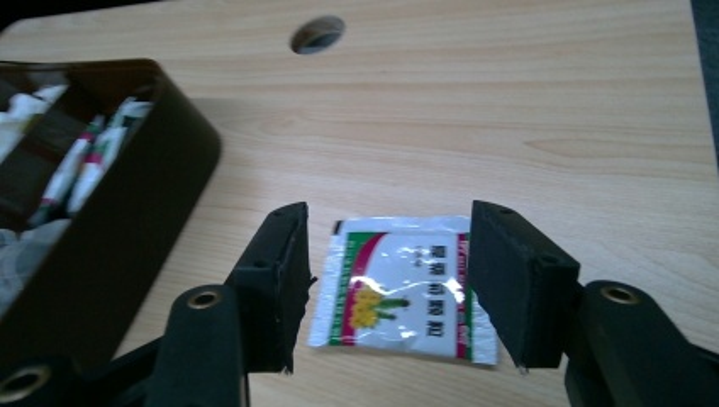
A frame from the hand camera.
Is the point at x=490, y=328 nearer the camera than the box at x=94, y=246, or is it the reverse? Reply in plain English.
Pretty sure it's the point at x=490, y=328.

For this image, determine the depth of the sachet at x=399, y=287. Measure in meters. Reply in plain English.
That's 0.174 m.

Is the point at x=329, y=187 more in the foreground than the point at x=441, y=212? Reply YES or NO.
NO.

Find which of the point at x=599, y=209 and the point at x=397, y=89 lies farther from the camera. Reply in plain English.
The point at x=397, y=89 is more distant.

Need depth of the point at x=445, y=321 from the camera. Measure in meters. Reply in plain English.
The depth is 0.161 m.

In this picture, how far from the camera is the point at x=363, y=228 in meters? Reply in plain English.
Estimated at 0.199 m.

